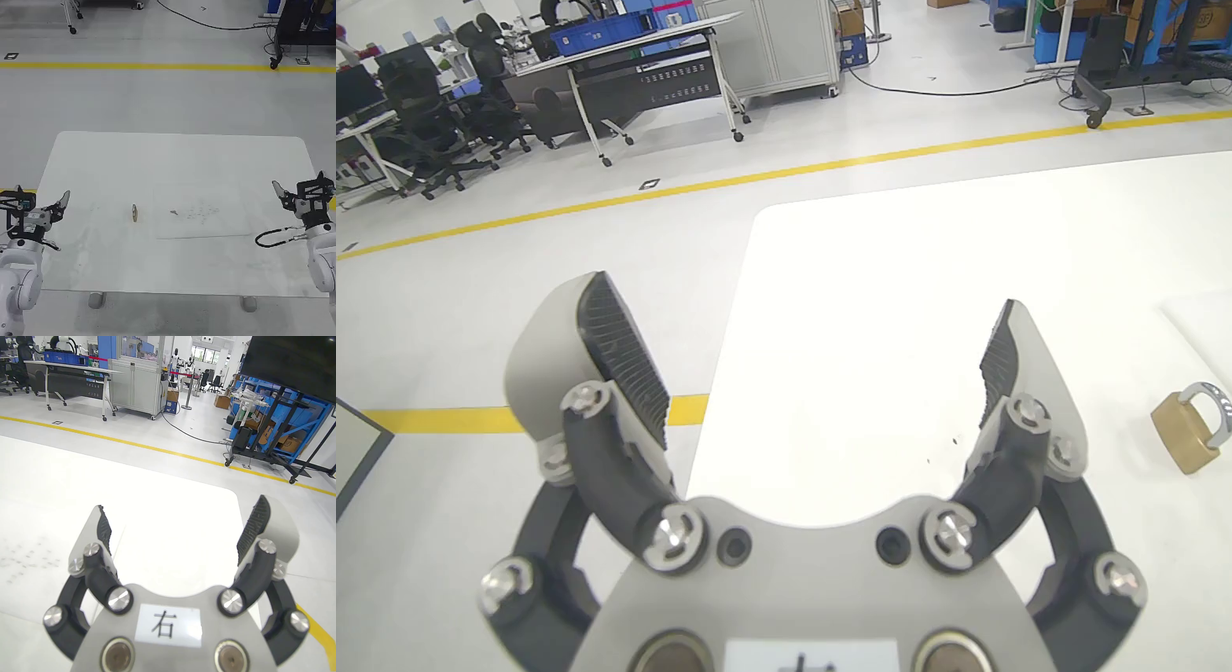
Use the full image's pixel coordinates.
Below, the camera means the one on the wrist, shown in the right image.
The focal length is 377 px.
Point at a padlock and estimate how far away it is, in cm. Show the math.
Position in the image: (1188, 429)
Edges: (1178, 392), (1217, 456)
Apparent size = √((1217 - 1178)² + (456 - 392)²) = 75 px
Actual size ≈ 4.2 cm
Distance = focal length · actual size / apparent size = 377 · 4.2 / 75 = 21.1 cm
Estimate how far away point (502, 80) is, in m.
3.117
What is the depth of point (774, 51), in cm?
276.7
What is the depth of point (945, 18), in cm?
435.0
